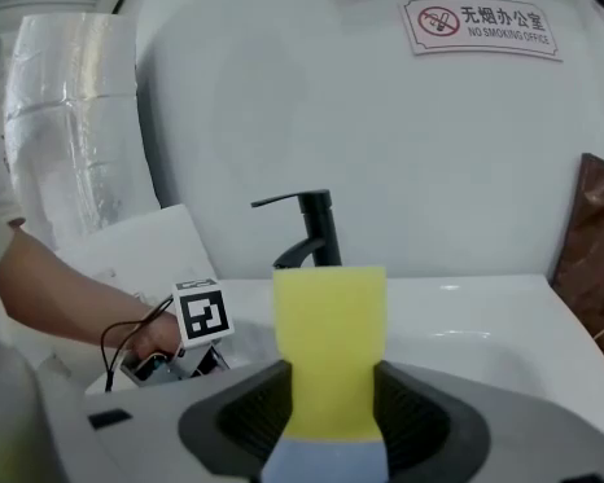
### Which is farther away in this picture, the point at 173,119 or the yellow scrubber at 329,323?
The point at 173,119.

